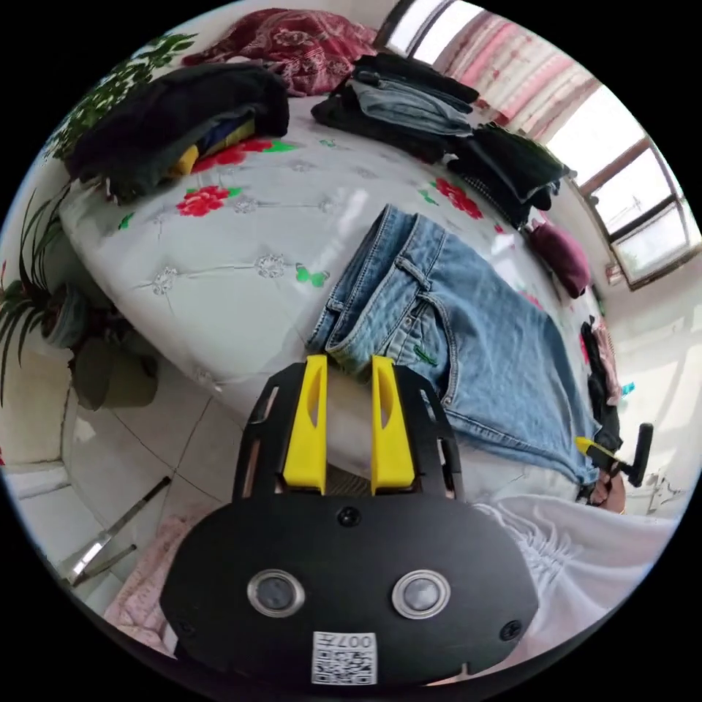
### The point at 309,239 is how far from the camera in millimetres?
The distance between the lens and the point at 309,239 is 207 mm.

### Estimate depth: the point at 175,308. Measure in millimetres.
The point at 175,308 has a depth from the camera of 144 mm.

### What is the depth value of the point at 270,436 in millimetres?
Looking through the camera, the point at 270,436 is about 72 mm away.

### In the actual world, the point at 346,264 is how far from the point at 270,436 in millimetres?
Going straight from the point at 346,264 to the point at 270,436 covers 194 mm.

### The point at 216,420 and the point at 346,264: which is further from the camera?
Between the point at 346,264 and the point at 216,420, the one that lies farther from the camera is the point at 216,420.

